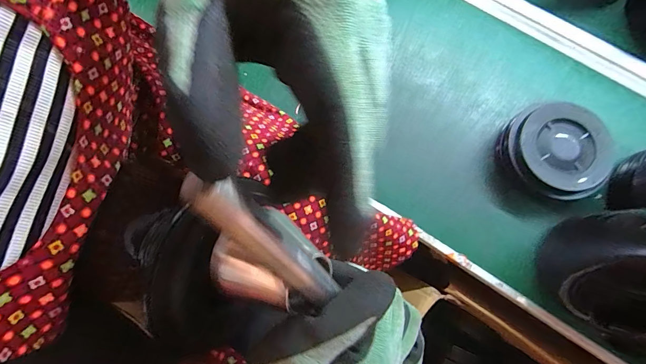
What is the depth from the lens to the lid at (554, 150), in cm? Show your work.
Opposite edges: (495, 150), (613, 150)
True size across the view ≈ 14.7 cm
Size in the image = 613 - 495 = 118 px
Focal length ≈ 340 px
Depth = focal length · true size / size in the image = 340 · 14.7 / 118 = 42.4 cm
